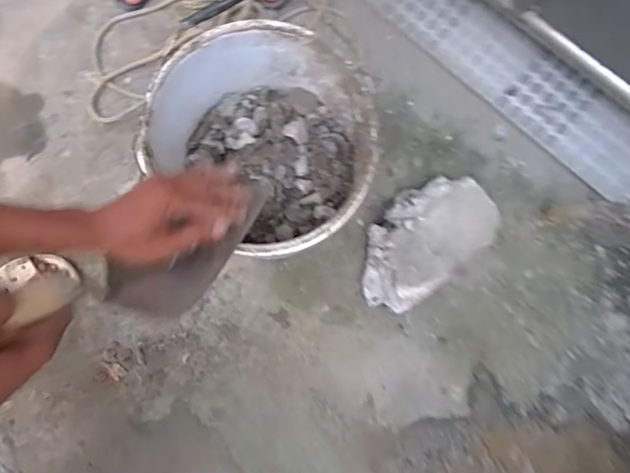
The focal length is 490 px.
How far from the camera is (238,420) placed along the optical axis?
2.928 ft

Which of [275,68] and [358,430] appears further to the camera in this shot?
[358,430]

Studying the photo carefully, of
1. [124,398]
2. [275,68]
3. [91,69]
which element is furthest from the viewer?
[91,69]

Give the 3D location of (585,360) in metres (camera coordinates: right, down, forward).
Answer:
(0.494, 0.226, 0.914)

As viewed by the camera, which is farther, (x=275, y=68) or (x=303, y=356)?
(x=303, y=356)

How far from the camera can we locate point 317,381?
2.930 ft

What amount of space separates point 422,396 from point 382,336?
5.04 inches

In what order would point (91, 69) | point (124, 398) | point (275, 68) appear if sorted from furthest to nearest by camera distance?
point (91, 69)
point (124, 398)
point (275, 68)

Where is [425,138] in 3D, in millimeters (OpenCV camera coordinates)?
(219, -193, 972)

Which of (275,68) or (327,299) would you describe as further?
(327,299)

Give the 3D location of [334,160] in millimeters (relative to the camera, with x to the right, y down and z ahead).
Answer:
(31, -120, 774)

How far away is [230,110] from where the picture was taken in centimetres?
78.3

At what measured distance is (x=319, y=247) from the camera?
3.071ft

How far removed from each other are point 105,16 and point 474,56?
0.754 meters

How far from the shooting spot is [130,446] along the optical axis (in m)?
0.869

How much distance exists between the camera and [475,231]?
855 millimetres

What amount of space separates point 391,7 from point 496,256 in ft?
1.780

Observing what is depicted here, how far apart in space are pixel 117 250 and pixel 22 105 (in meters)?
0.700

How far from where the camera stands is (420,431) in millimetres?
889

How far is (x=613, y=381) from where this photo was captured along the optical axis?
0.914m

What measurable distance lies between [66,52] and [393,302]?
0.819m

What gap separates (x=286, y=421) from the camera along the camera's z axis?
889 mm

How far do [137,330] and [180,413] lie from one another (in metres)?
0.168
